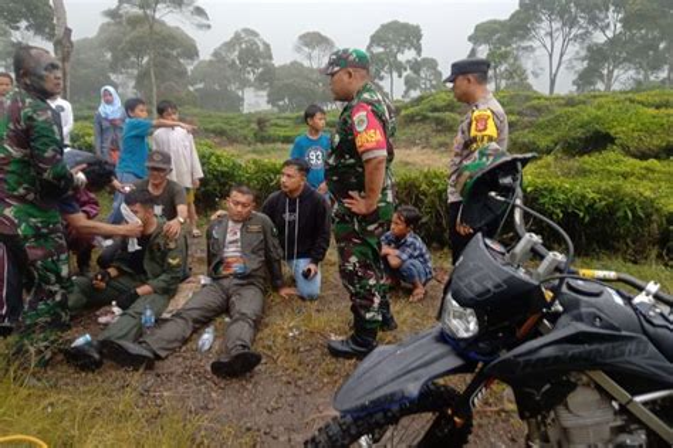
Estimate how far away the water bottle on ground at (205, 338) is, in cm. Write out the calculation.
Endpoints: (213, 324), (200, 352)
Actual span ≈ 19.7 cm
Apparent span = √((213 − 200)² + (352 − 324)²) = 31 px
Focal length ≈ 460 px
Depth = focal length × actual span / apparent span = 460 × 19.7 / 31 = 292.3 cm
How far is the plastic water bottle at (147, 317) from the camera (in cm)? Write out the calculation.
Endpoints: (149, 307), (146, 330)
Actual span ≈ 15.7 cm
Apparent span = √((149 − 146)² + (330 − 307)²) = 23 px
Depth = focal length × actual span / apparent span = 460 × 15.7 / 23 = 314.0 cm
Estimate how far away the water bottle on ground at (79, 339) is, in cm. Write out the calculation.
Endpoints: (70, 345), (91, 336)
Actual span ≈ 13.5 cm
Apparent span = √((91 − 70)² + (345 − 336)²) = 23 px
Depth = focal length × actual span / apparent span = 460 × 13.5 / 23 = 270.0 cm
